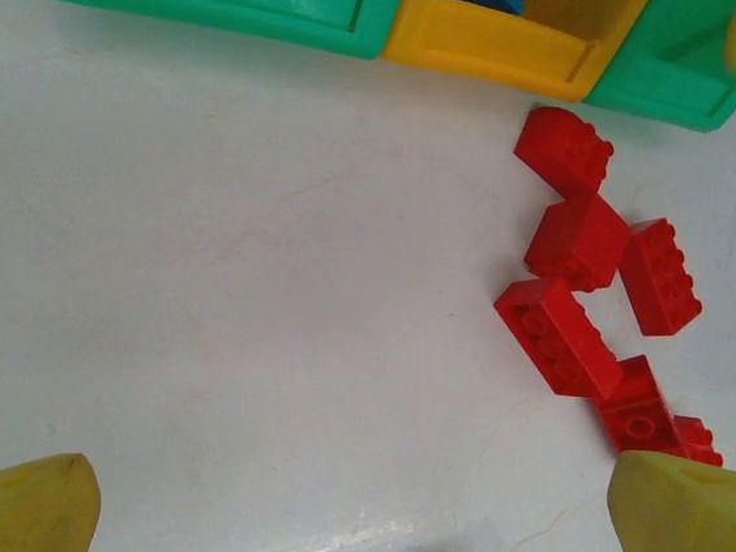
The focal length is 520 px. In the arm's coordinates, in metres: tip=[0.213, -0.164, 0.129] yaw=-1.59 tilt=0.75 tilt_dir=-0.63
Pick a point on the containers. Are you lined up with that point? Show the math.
Containers: pixel (486, 48)
Spot straight below the gripper: (209, 421)
Offset right in the picture ~ 0.106 m
Offset up in the picture ~ 0.157 m
Picture right, in the arm's axes = (cos(yaw), sin(yaw)) = (cos(-1.59), sin(-1.59)) = (-0.019, -1.000)
Picture up, in the arm's axes = (-sin(yaw), cos(yaw)) = (1.000, -0.019)
Move = offset right * picture right + offset up * picture up = 0.106 * (-0.019, -1.000) + 0.157 * (1.000, -0.019) = (0.155, -0.109) m
Goal = tip + move = (0.213, -0.164) + (0.155, -0.109) = (0.368, -0.273) m
Distance to move = sqrt(0.155**2 + (-0.109)**2) = 0.189 m
Lined up (within 0.02 m)? 0.189 >= 0.02, so no
